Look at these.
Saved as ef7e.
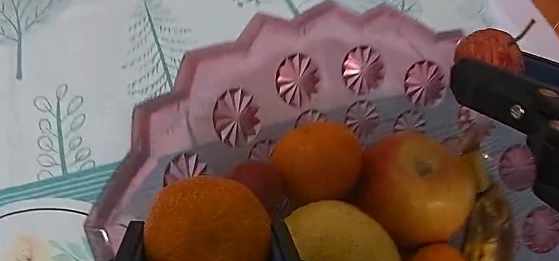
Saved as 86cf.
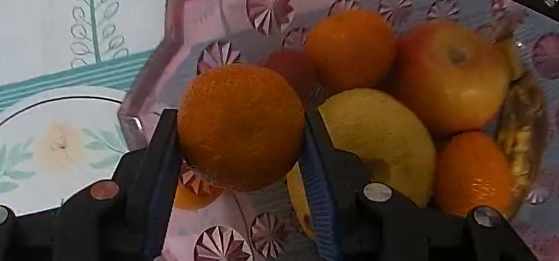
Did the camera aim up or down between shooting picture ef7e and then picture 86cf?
Down.
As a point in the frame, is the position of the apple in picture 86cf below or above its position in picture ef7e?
Above.
